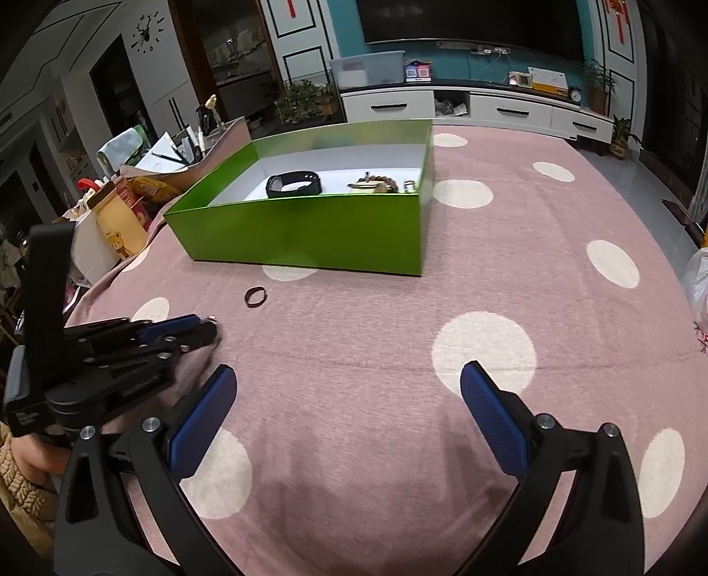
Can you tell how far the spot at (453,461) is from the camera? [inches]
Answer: 4.7 inches
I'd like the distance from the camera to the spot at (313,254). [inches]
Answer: 8.9 inches
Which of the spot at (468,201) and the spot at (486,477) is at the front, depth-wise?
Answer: The spot at (486,477)
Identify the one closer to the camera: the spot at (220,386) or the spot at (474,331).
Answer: The spot at (220,386)
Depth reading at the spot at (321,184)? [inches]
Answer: 13.9 inches
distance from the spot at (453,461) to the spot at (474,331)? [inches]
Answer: 3.5 inches
